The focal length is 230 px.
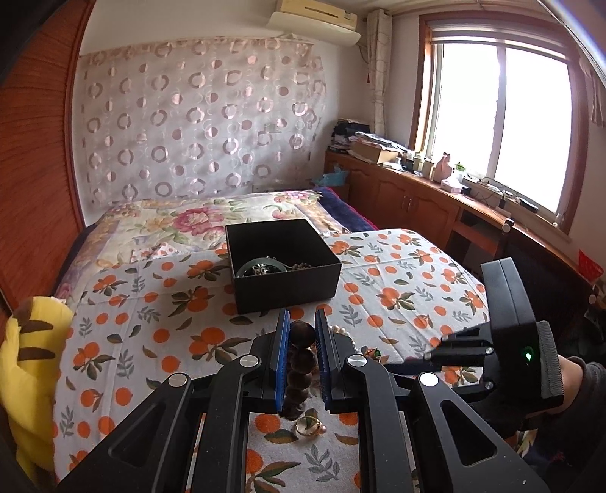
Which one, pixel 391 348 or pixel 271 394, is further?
pixel 391 348

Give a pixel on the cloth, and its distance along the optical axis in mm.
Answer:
(152, 314), 240 mm

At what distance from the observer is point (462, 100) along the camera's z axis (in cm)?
124.2

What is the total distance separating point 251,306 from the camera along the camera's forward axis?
26.1 cm

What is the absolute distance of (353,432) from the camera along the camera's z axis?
158 mm

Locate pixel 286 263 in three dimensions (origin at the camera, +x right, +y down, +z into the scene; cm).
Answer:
(-2.5, 0.8, 36.1)

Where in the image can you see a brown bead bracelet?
(300, 363)

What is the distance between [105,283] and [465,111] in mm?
2273

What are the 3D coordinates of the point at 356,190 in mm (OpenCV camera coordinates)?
(470, -586, 1932)

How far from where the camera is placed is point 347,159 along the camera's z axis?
196.5cm

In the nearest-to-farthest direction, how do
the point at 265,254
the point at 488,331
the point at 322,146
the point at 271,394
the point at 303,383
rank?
1. the point at 271,394
2. the point at 303,383
3. the point at 488,331
4. the point at 265,254
5. the point at 322,146

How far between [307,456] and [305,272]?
0.616 feet

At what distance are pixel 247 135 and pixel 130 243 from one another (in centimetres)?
147.6

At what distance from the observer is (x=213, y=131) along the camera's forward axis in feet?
5.511

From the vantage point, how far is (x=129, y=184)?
155.1cm

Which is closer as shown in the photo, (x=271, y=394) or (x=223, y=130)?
(x=271, y=394)

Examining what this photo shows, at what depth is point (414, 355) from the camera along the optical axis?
0.230 metres

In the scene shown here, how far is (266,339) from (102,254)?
36.67 inches

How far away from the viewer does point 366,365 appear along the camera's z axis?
0.247ft

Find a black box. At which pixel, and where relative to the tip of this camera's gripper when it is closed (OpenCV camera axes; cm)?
(288, 280), offset (-1.6, -1.0, 12.6)
